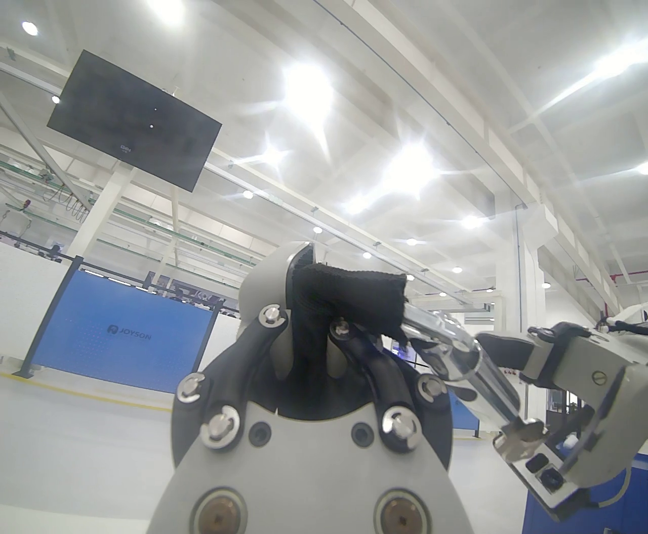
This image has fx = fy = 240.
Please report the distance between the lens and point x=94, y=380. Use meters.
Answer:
2.261 m
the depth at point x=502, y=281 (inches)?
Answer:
257.7 in
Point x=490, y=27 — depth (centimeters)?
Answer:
421.7 cm
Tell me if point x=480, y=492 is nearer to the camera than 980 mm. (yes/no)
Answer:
No
